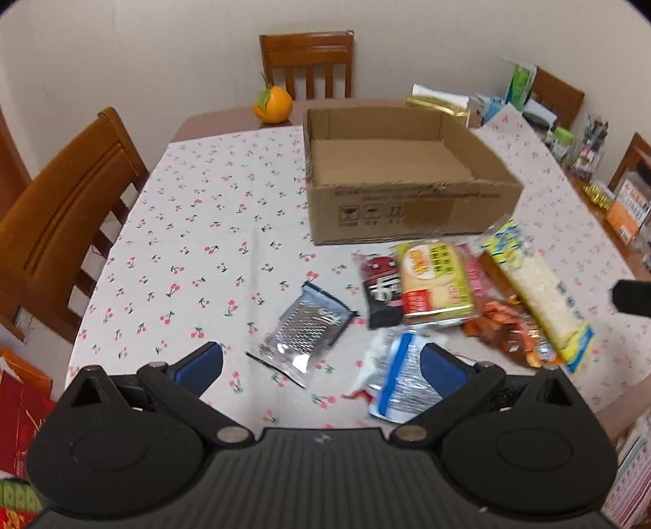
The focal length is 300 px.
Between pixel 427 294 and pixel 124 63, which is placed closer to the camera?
pixel 427 294

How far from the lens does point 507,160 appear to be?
0.479 m

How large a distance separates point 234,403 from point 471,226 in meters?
0.312

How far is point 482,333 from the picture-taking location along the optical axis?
0.789 ft

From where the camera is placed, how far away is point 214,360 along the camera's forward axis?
0.424 ft

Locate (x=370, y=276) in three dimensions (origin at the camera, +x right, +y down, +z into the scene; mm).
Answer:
(45, 3, 282)

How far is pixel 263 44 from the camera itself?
0.945 metres

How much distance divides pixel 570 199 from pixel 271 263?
536mm

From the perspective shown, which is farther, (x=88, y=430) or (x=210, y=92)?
(x=210, y=92)

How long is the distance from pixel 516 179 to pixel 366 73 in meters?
1.156

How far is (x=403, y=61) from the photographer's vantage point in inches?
42.98

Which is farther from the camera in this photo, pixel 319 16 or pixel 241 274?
pixel 319 16

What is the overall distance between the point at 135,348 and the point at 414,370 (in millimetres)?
254

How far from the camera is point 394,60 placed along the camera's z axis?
108.6cm

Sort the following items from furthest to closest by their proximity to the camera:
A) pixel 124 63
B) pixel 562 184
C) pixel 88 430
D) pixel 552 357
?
pixel 124 63, pixel 562 184, pixel 552 357, pixel 88 430

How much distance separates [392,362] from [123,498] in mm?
207

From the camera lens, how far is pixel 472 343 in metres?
0.250

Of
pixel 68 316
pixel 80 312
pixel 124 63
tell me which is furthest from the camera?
pixel 124 63

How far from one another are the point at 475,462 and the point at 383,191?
262mm

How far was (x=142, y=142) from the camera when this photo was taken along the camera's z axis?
4.048ft

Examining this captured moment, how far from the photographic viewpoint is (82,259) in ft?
1.170

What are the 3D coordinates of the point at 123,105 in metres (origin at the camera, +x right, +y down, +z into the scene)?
(-0.955, -0.806, 1.055)

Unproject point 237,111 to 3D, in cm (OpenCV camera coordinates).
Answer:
(-20.0, -37.9, 61.9)
